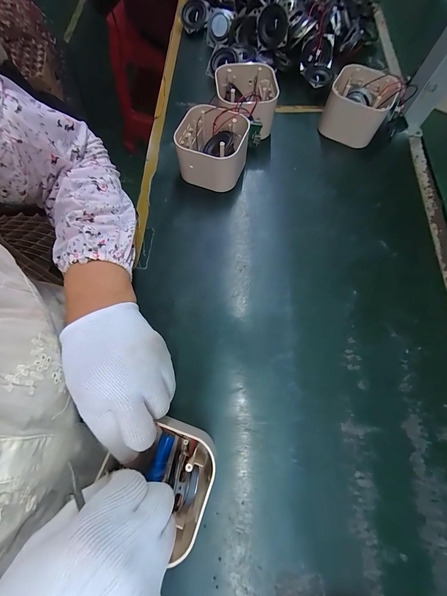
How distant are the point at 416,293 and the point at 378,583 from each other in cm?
29.4

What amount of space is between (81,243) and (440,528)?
0.435 metres

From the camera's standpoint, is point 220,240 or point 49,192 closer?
point 49,192

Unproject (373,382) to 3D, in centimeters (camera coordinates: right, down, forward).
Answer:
(16.7, 9.5, 28.8)

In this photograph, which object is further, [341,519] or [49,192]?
[49,192]

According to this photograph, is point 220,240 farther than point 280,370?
Yes

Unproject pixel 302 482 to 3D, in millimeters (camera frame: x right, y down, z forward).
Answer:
(78, 183, 256)

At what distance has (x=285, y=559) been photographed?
0.771ft

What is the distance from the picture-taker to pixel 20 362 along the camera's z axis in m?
0.181

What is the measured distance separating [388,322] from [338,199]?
187 mm

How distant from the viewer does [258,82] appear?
1.272 feet

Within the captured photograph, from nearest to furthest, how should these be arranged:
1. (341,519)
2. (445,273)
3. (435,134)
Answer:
(341,519)
(445,273)
(435,134)

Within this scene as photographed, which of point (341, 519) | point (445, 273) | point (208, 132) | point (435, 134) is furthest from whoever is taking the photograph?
point (435, 134)

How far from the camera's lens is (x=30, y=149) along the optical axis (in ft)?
0.761

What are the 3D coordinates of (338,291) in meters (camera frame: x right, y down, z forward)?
(0.143, -0.008, 0.323)

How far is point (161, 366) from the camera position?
0.719 feet

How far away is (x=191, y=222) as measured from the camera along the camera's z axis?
1.217 ft

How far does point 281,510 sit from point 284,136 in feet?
1.659

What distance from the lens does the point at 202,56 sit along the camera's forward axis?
1.646ft

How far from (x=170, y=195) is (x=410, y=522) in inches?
18.38

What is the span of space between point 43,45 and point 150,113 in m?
0.528

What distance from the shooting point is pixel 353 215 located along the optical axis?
365mm

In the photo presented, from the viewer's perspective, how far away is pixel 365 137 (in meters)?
0.397
